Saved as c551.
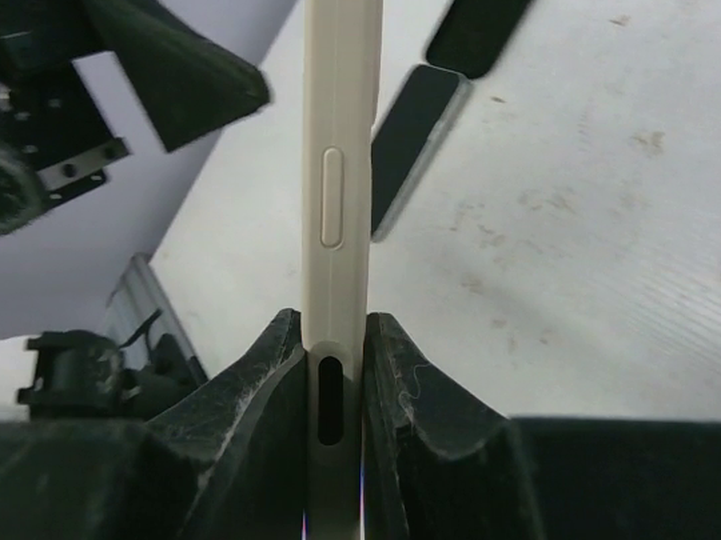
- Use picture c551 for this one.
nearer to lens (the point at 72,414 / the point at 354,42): the point at 354,42
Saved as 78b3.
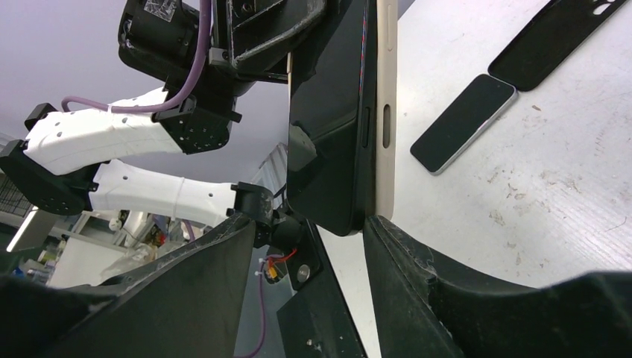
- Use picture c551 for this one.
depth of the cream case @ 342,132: 9.7 cm
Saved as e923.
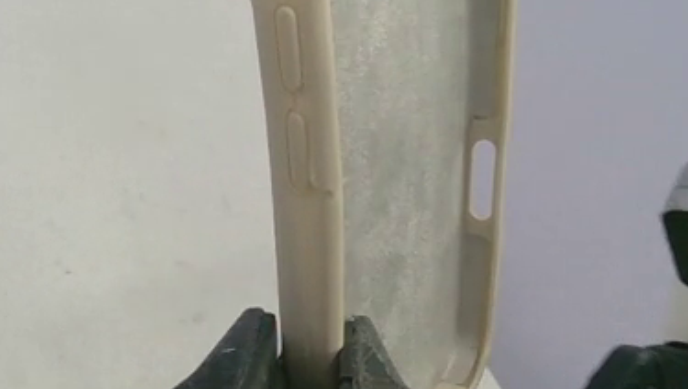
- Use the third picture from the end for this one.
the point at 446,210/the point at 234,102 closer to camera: the point at 234,102
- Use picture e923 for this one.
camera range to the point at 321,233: 11.0 cm
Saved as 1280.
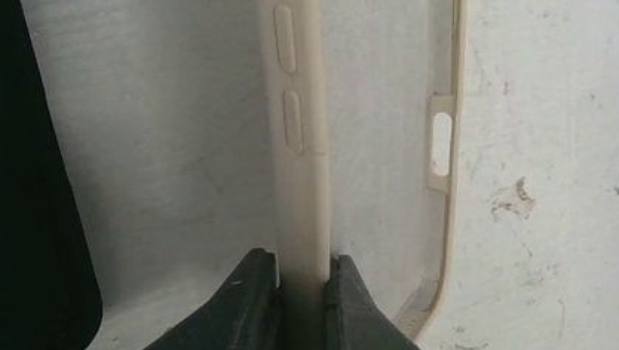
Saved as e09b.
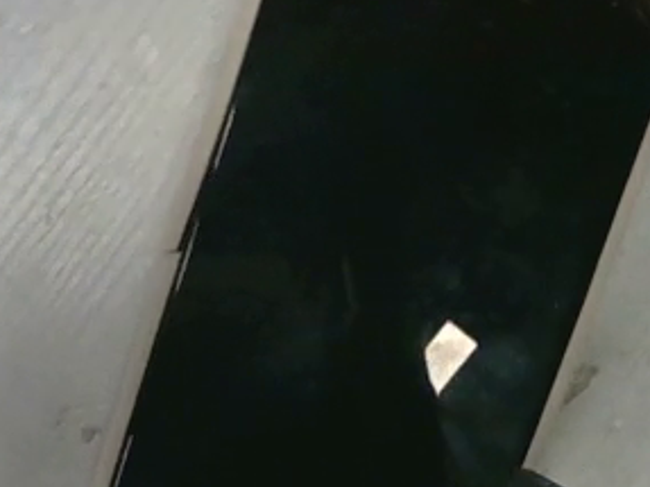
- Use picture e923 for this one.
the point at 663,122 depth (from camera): 75.0 cm
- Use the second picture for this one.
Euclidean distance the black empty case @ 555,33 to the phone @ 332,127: 40.7 cm
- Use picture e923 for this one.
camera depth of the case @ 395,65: 15.0 cm
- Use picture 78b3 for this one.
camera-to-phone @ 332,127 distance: 15.1 cm
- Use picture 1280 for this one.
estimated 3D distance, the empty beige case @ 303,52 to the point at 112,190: 7.8 cm
